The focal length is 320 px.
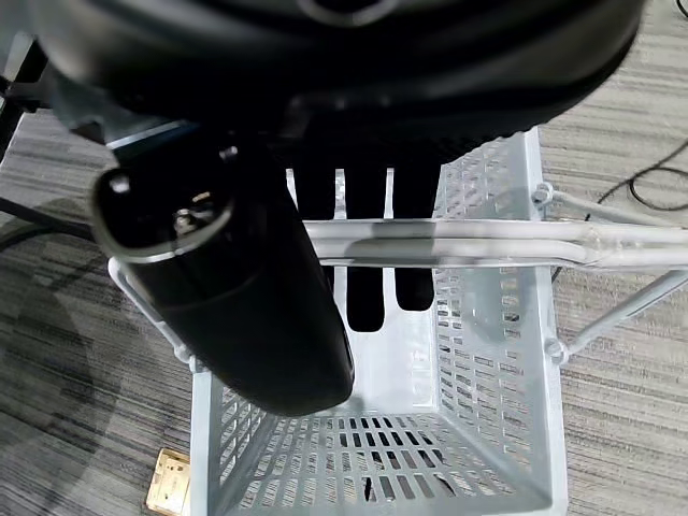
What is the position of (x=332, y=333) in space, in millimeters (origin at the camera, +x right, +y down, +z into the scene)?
(-2, 15, 73)

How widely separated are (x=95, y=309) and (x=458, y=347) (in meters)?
0.814

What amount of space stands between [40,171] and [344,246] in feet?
4.019

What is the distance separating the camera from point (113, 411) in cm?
68.5

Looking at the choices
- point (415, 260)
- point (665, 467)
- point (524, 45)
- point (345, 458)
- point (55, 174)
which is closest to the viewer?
point (524, 45)

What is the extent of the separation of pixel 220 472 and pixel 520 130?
272mm

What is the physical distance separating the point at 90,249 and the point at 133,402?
404 millimetres

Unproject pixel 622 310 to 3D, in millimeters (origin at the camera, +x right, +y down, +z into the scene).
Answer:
(184, 27, 210)

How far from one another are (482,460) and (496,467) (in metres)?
0.018

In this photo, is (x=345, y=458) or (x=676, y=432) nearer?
(x=345, y=458)

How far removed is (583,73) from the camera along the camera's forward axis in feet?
0.203

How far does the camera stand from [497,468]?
277 millimetres

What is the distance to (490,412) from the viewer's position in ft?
1.002

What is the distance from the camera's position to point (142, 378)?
69.1 cm

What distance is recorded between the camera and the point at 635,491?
19.25 inches

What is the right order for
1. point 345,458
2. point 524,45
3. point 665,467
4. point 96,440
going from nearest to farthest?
point 524,45, point 345,458, point 665,467, point 96,440

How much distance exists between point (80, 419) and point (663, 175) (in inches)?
49.89

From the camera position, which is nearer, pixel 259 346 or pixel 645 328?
pixel 259 346

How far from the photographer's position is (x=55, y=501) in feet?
2.181

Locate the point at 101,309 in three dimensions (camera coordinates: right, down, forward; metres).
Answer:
(-0.565, 0.095, 0.759)

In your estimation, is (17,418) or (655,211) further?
(17,418)

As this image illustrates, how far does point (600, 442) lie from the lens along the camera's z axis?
20.21 inches

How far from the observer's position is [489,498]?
24.2 cm
